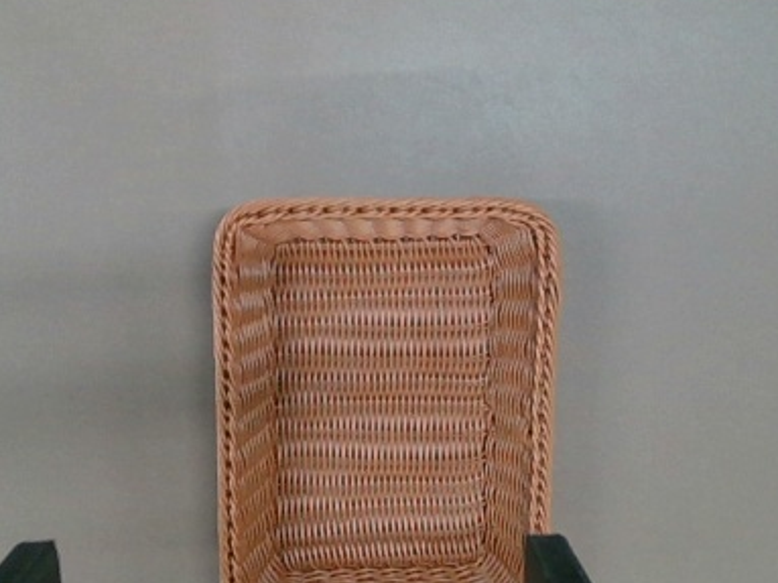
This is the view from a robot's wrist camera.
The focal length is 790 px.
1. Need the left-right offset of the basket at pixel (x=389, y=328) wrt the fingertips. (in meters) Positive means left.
-0.048
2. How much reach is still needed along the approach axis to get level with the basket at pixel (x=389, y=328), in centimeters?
43.9
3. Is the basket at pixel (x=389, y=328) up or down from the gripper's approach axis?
down
